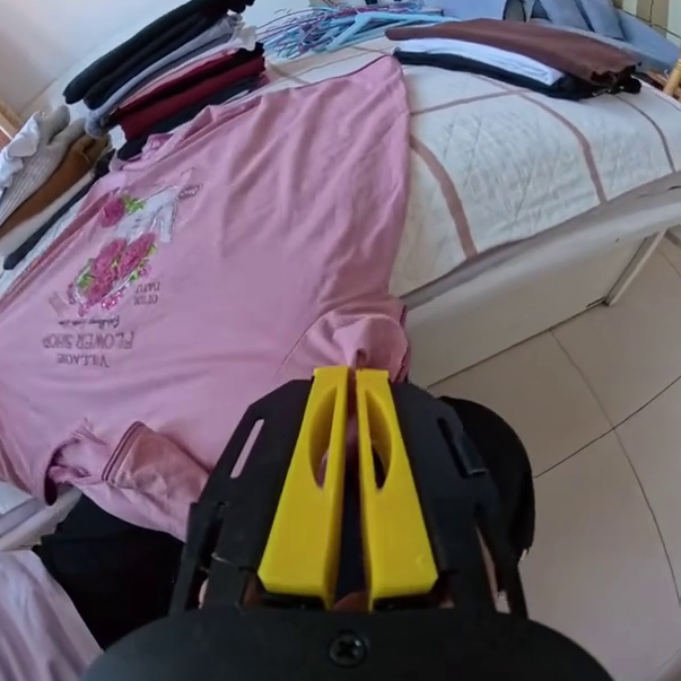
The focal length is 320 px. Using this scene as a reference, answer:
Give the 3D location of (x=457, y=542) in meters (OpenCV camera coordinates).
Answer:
(0.026, 0.043, 0.057)

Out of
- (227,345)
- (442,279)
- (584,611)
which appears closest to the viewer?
(227,345)

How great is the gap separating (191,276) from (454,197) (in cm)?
25.2

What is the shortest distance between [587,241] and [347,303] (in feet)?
1.105

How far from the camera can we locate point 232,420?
0.218m

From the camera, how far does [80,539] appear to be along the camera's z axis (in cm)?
21.7

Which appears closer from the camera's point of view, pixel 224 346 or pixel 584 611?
pixel 224 346

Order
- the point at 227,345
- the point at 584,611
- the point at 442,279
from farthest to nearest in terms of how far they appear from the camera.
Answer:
1. the point at 584,611
2. the point at 442,279
3. the point at 227,345

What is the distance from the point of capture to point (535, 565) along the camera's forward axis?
52.7 cm

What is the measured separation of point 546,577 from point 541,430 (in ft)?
1.225

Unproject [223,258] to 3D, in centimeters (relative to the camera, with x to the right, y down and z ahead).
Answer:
(-10.4, -7.7, 27.6)

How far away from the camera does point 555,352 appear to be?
2.521ft

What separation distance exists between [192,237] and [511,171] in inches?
12.58

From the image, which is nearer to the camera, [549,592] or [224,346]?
[224,346]

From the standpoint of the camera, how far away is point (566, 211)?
28.7 cm

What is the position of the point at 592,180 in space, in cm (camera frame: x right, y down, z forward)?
(28.3, -20.6, 28.2)

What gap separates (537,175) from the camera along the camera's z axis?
28.0 cm

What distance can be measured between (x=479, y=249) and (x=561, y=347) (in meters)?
0.688

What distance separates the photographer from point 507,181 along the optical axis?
0.922 feet

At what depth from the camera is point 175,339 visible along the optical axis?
0.257 m

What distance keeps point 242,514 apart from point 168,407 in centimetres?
20.9

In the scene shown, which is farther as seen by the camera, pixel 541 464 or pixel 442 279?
pixel 541 464

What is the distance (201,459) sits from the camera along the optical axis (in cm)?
21.2
